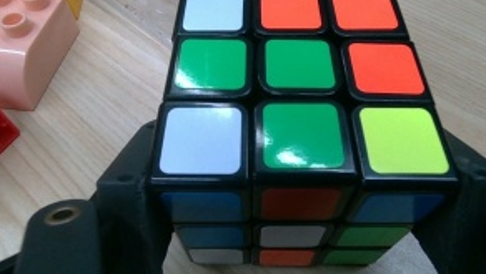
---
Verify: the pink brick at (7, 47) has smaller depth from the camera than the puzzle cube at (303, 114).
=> no
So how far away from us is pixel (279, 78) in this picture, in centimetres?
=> ~7.0 cm
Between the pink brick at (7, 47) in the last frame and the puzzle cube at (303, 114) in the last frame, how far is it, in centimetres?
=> ~12.1 cm
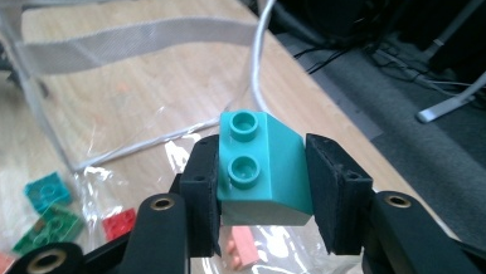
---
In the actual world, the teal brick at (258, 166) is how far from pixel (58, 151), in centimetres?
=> ~24.7 cm
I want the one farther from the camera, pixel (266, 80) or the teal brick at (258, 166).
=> pixel (266, 80)
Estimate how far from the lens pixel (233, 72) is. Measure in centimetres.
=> ~44.8 cm
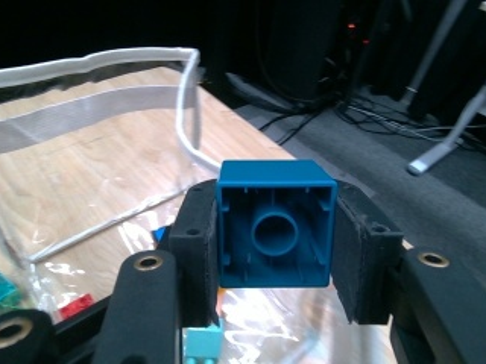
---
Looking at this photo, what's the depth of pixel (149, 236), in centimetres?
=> ~38.5 cm
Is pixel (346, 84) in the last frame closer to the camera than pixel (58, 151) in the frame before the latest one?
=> no
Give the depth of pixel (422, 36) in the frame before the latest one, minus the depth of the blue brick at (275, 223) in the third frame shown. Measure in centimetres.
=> 174.8 cm
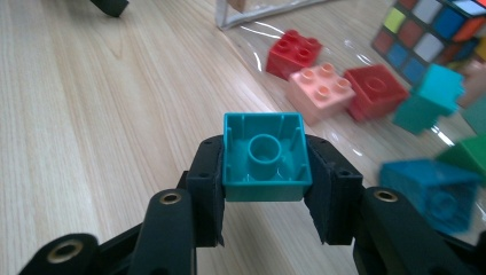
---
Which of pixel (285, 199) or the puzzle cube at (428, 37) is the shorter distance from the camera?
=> pixel (285, 199)
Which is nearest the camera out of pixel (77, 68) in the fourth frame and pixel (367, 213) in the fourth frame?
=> pixel (367, 213) in the fourth frame
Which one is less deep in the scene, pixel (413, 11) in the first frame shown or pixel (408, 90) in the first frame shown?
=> pixel (408, 90) in the first frame shown
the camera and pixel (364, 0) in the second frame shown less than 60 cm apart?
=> no
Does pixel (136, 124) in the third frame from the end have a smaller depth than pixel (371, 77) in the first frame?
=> no
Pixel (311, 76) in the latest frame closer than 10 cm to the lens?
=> no
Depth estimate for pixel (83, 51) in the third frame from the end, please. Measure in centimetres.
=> ~18.6 cm
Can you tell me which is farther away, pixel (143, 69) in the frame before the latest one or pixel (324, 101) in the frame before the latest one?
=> pixel (324, 101) in the frame before the latest one
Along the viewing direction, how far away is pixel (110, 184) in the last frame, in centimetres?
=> ~13.8 cm
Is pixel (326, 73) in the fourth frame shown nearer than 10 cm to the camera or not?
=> no
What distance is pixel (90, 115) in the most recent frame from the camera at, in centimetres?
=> ~16.2 cm
